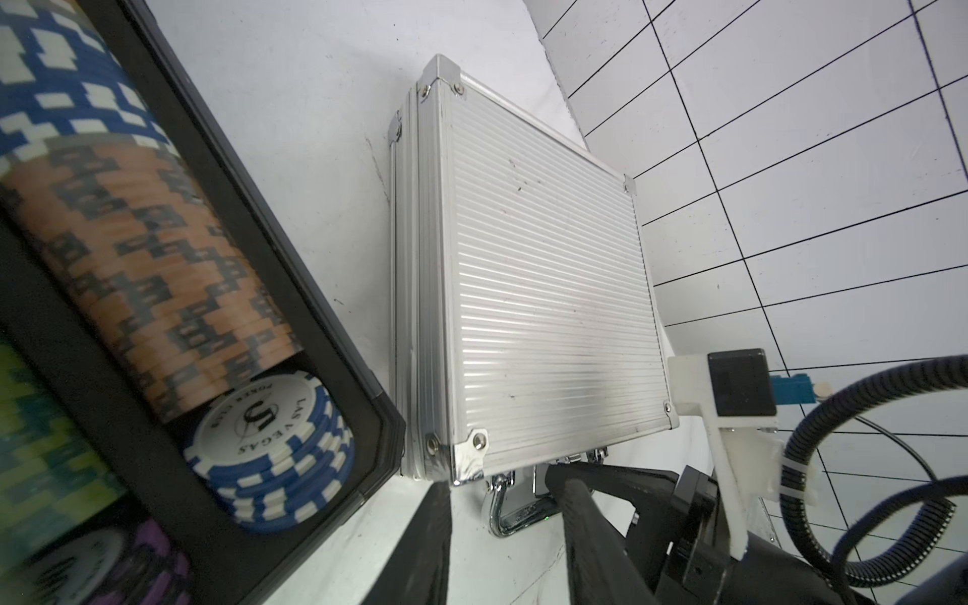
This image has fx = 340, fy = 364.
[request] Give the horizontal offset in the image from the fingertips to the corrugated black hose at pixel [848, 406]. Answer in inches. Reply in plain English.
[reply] 6 inches right, approximately.
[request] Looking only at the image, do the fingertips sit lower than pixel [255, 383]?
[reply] Yes.
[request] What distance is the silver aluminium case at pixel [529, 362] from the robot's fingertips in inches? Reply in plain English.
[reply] The silver aluminium case at pixel [529, 362] is 3 inches away.
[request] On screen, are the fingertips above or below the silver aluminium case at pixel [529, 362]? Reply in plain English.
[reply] In the picture, the fingertips are below the silver aluminium case at pixel [529, 362].
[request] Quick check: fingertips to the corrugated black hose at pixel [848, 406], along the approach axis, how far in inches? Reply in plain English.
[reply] That'd be 2 inches.
